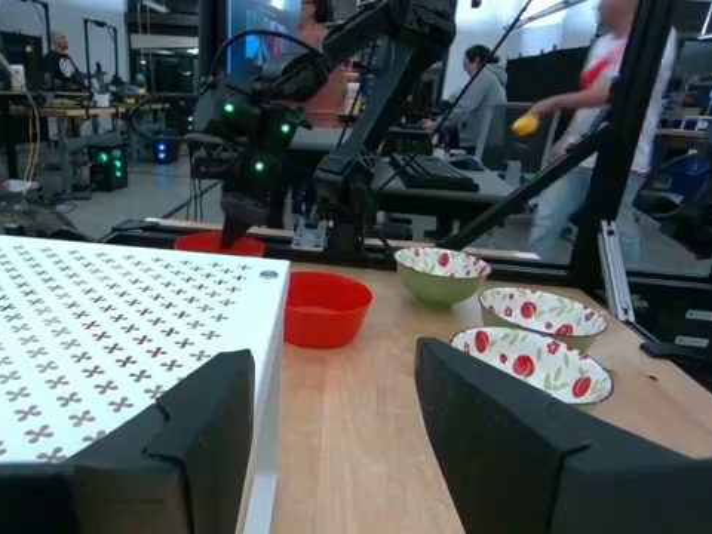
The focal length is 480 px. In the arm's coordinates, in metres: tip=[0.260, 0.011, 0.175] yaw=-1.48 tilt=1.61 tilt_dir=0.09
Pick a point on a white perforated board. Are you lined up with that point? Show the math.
White perforated board: pixel (30, 356)
Going straight down, the gripper lands at: (315, 493)
Error right in the image ≈ -0.099 m
Error up in the image ≈ 0.052 m
Image right, in the arm's axes = (cos(yaw), sin(yaw)) = (cos(-1.48), sin(-1.48)) = (0.091, -0.996)
Image up, in the arm's axes = (-sin(yaw), cos(yaw)) = (0.996, 0.091)
Move = error right × image right + error up × image up = -0.099 × (0.091, -0.996) + 0.052 × (0.996, 0.091) = (0.043, 0.103) m
Goal = tip + move = (0.260, 0.011) + (0.043, 0.103) = (0.303, 0.114) m
Distance to move = √(0.043² + 0.103²) = 0.112 m
Lined up (within 0.02 m)? 0.112 ≥ 0.02, so no
